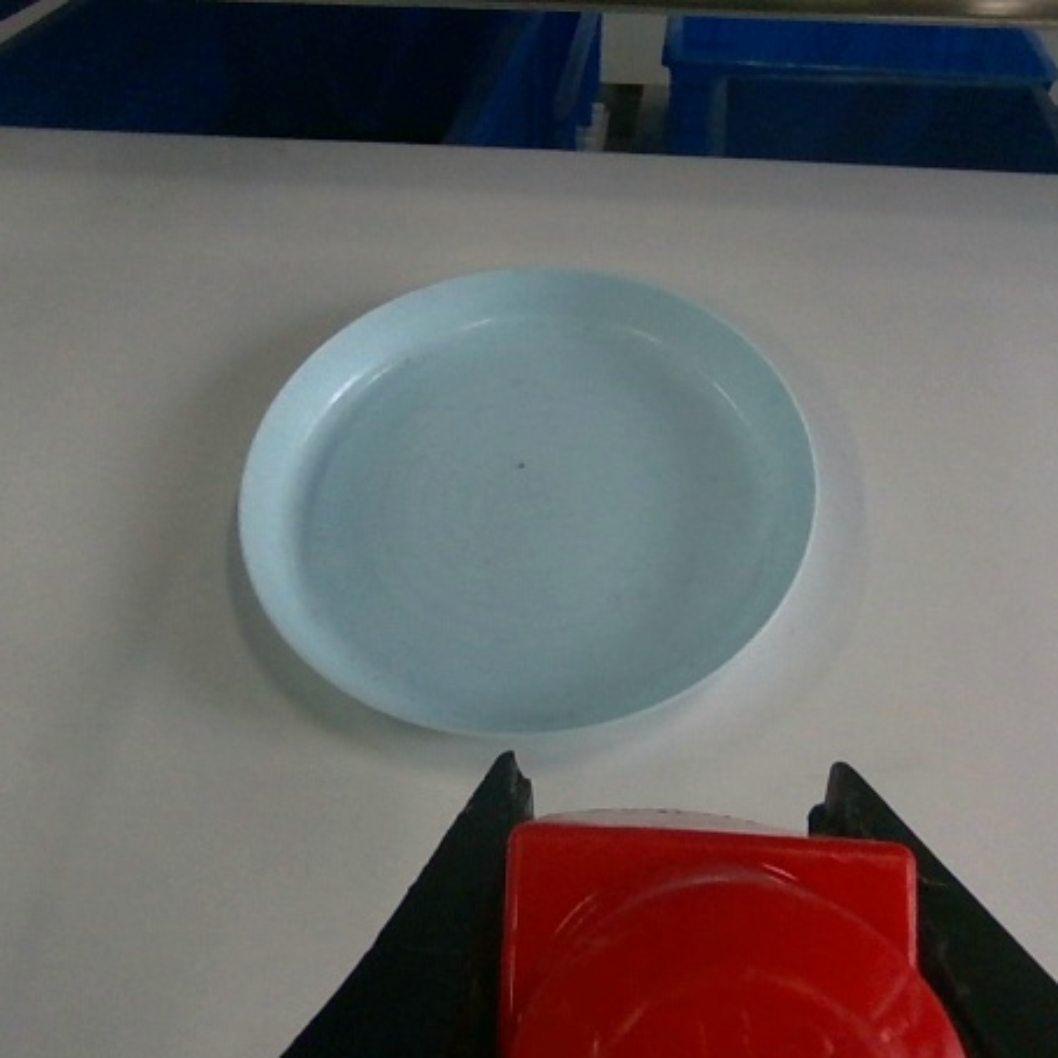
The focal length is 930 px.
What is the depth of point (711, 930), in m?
0.07
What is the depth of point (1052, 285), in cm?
36.8
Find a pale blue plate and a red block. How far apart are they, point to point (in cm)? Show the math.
Pale blue plate: at (530, 492), depth ≈ 31.1 cm
Red block: at (723, 965), depth ≈ 6.3 cm
Gap across the image ≈ 6.1 cm
Depth gap = 31.1 - 6.3 = 24.8 cm
Total distance = √(gap across the image² + depth gap²) = √(6.1² + 24.8²) = 25.5 cm
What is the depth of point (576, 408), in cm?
32.9
